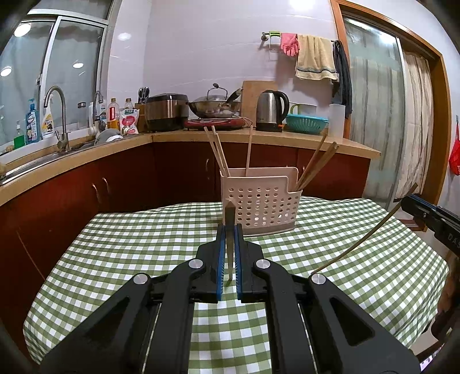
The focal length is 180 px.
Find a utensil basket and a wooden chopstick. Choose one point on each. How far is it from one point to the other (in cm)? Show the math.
Utensil basket: at (262, 199), depth ≈ 36.1 cm
Wooden chopstick: at (333, 148), depth ≈ 30.1 cm
Gap in the image plane ≈ 16.9 cm
Depth gap = 36.1 - 30.1 = 6.0 cm
Straight-line distance = √(gap in the image plane² + depth gap²) = √(16.9² + 6.0²) = 17.9 cm
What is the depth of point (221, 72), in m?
1.127
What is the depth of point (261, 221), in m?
0.382
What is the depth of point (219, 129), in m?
0.863
